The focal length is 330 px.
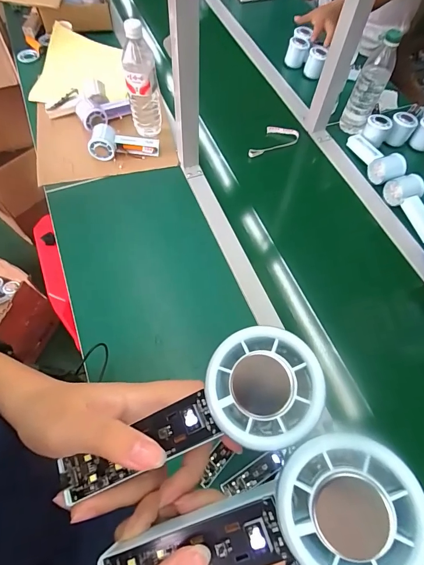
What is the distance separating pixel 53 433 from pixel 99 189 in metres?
0.648

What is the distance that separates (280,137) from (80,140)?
0.480m

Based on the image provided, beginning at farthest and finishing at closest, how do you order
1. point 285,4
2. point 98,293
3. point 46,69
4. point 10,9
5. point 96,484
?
point 285,4 → point 10,9 → point 46,69 → point 98,293 → point 96,484

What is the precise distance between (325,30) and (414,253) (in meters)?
0.691

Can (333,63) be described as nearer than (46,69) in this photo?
Yes

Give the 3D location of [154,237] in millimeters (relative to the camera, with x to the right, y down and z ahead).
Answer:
(-128, -98, 740)

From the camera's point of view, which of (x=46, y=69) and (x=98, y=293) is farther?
(x=46, y=69)

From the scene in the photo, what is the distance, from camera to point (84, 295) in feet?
2.267

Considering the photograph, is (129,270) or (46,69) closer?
(129,270)

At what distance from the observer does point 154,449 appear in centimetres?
17.0

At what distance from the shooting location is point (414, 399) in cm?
69.3

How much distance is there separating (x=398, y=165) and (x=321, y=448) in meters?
0.756

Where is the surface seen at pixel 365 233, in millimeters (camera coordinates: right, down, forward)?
(466, -148, 1018)

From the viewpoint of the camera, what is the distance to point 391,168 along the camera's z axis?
2.392ft

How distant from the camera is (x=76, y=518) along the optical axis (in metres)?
0.179

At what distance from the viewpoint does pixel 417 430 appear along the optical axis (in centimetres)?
65.7

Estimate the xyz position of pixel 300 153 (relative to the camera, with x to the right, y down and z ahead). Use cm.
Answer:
(22.6, -33.1, 85.9)

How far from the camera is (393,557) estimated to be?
13.1cm

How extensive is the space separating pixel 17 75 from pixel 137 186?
1.857 ft

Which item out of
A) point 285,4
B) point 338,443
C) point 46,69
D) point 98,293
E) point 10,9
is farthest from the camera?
point 285,4

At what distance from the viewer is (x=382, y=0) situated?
1075 millimetres

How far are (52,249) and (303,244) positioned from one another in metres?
0.760

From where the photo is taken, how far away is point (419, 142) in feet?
2.674
